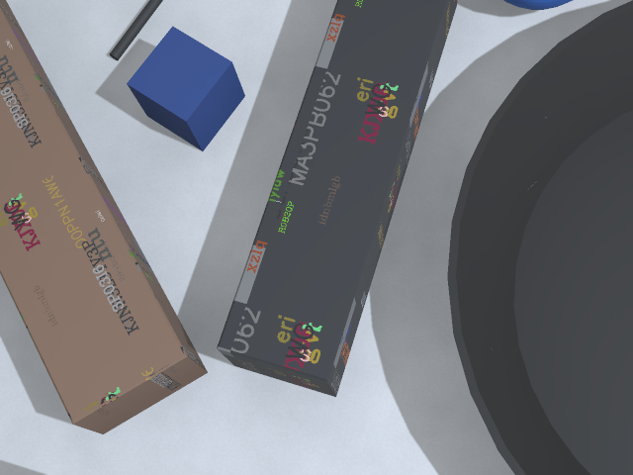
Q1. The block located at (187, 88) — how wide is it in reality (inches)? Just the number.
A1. 1.7

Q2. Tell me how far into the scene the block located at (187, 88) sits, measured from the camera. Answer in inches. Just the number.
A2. 15.2

